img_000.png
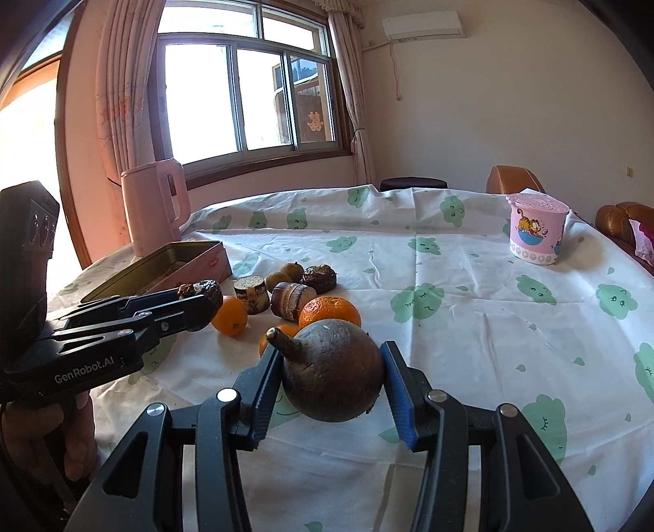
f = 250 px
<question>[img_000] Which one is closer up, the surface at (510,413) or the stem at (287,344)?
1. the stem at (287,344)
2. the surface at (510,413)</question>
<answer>2</answer>
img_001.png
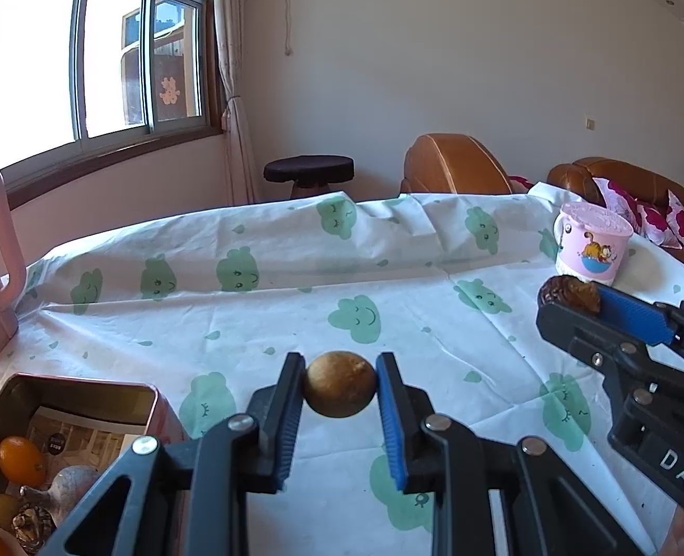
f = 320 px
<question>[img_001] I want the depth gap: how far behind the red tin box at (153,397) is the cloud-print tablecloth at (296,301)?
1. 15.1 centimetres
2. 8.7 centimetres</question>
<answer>1</answer>
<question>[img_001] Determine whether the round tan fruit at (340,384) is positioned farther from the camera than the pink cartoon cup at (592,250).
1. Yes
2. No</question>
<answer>2</answer>
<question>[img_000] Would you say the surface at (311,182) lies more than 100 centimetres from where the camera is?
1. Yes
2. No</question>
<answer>1</answer>
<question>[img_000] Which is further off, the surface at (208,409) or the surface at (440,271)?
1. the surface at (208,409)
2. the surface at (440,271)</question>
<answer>2</answer>
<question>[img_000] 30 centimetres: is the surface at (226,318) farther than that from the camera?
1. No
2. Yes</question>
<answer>1</answer>
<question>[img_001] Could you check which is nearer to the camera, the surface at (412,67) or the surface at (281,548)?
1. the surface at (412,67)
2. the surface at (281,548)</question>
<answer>2</answer>
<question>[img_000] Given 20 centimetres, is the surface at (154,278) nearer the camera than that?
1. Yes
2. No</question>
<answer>2</answer>
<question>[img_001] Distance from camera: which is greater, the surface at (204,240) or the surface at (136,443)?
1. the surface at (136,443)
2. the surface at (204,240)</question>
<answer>2</answer>
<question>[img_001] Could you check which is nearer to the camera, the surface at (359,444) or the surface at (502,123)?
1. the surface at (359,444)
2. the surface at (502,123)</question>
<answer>1</answer>
